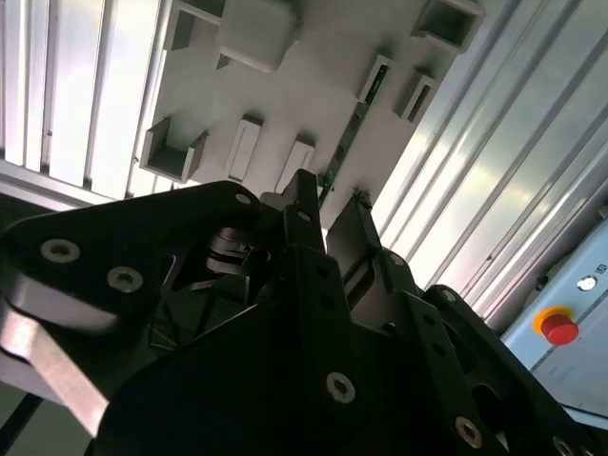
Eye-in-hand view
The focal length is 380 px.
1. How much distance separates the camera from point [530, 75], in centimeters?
about 29.7 centimeters
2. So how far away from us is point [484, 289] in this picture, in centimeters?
about 40.5 centimeters
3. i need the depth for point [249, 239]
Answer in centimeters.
about 10.5 centimeters
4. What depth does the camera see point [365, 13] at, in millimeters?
about 273 millimeters
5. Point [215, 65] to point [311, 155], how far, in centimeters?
about 10.3 centimeters
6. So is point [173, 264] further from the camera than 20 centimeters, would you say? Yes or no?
no
